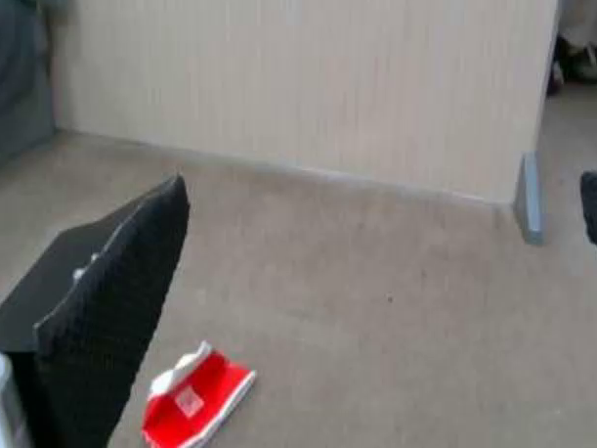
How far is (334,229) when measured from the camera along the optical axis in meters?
1.018

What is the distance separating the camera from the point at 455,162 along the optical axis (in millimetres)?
1101

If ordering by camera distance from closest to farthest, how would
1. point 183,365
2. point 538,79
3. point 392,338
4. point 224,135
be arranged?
point 183,365
point 392,338
point 538,79
point 224,135

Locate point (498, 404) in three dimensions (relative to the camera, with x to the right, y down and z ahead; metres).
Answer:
(0.297, 0.200, 0.675)

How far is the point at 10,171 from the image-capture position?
1173mm

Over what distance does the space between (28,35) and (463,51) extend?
102.1 centimetres

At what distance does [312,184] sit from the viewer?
45.79 inches

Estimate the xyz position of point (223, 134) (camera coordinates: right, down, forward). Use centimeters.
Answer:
(-18.8, -17.4, 123.1)

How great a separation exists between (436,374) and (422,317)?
0.110 metres

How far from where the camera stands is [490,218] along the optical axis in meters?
1.069

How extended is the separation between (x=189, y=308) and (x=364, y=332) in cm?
29.8

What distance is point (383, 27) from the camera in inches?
40.94

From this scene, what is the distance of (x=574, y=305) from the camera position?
841 millimetres

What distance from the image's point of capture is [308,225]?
1.029m

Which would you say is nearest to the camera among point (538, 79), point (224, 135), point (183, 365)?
point (183, 365)

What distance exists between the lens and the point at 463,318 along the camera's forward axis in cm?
81.3

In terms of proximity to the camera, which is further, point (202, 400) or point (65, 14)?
point (65, 14)

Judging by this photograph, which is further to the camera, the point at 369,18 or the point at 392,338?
the point at 369,18

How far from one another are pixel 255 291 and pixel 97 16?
2.399 ft

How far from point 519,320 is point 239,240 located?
0.550m

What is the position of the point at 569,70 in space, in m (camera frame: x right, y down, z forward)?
(1.194, -0.505, 1.924)

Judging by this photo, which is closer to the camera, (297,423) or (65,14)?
(297,423)

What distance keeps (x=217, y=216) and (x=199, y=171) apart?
19.3cm
